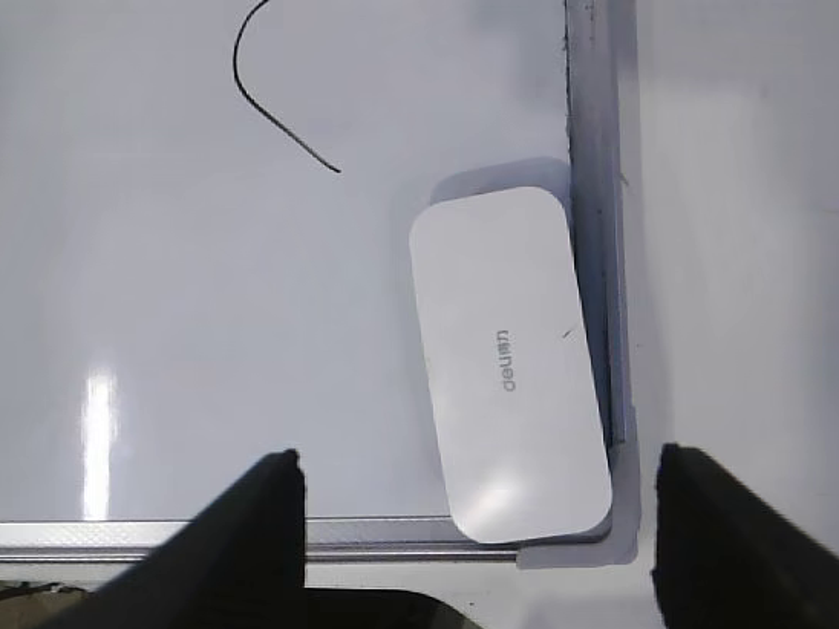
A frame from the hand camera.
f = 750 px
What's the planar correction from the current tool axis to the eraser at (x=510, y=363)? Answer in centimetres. It's 1.6 centimetres to the right and 5.2 centimetres down in the gripper's frame.
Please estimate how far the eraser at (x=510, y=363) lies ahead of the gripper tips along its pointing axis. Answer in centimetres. About 15.4 centimetres.
